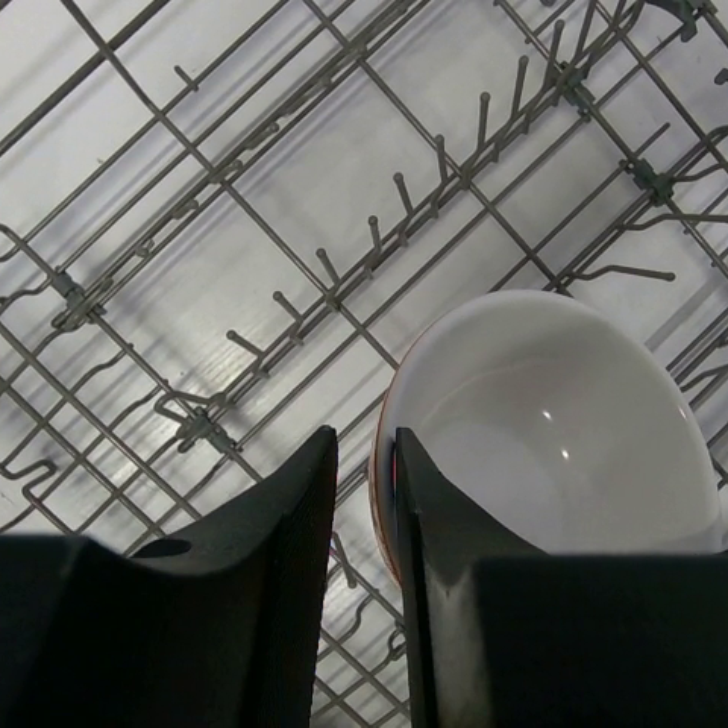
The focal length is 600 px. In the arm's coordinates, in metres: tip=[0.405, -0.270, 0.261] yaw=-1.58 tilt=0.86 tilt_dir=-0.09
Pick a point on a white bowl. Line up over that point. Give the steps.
White bowl: pixel (543, 410)
Where the gripper would land: (346, 386)
Error right in the image ~ 0.065 m
Error up in the image ~ 0.002 m
Image right, in the arm's axes = (cos(yaw), sin(yaw)) = (cos(-1.58), sin(-1.58)) = (-0.009, -1.000)
Image up, in the arm's axes = (-sin(yaw), cos(yaw)) = (1.000, -0.009)
Move = error right * image right + error up * image up = 0.065 * (-0.009, -1.000) + 0.002 * (1.000, -0.009) = (0.001, -0.065) m
Goal = tip + move = (0.405, -0.270) + (0.001, -0.065) = (0.406, -0.335) m
Length of the move = sqrt(0.001**2 + (-0.065)**2) = 0.065 m
Lined up to begin with (within 0.02 m)? 0.065 >= 0.02, so no
